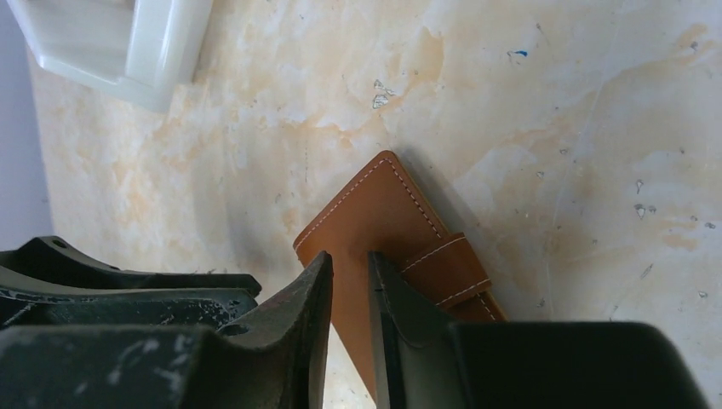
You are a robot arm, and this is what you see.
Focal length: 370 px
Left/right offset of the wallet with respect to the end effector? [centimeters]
Roughly 1.2 centimeters to the right.
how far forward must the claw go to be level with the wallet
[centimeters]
About 1.4 centimeters, forward only.
